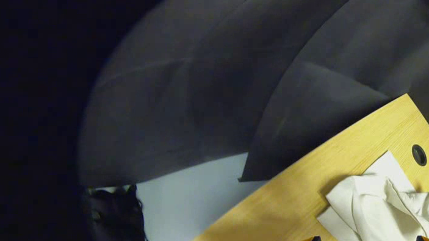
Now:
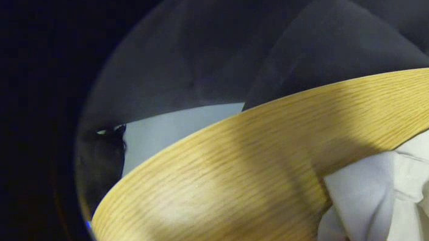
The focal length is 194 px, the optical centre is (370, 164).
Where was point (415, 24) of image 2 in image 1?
[364, 73]
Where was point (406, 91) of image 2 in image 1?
[366, 132]
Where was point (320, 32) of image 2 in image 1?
[296, 92]
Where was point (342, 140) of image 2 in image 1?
[335, 172]
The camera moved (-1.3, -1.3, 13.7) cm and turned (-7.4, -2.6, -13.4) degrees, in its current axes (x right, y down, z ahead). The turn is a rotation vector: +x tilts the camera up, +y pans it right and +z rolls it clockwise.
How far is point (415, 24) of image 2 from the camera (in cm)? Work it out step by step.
In image 1: (364, 73)
Lens distortion: too large to triangulate
Depth ≈ 26.8 cm
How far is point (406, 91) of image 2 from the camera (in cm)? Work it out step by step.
In image 1: (366, 132)
Lens distortion: too large to triangulate
Depth ≈ 22.5 cm
